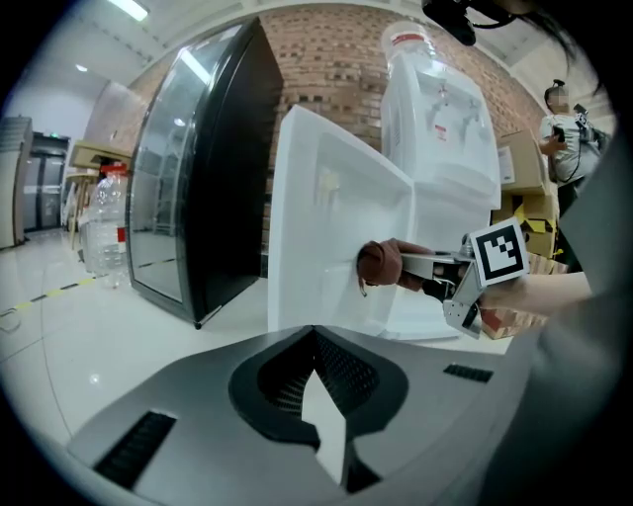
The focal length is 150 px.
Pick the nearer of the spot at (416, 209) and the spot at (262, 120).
The closer one is the spot at (416, 209).
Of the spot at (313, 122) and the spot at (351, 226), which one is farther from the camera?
Looks like the spot at (351, 226).
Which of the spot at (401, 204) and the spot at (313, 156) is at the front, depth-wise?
The nearer one is the spot at (313, 156).
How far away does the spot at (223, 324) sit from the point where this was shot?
About 33.9 cm.
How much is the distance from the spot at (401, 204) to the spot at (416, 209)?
Somewhere around 5.8 cm.
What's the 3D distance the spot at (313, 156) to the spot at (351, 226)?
It's about 12.1 cm.
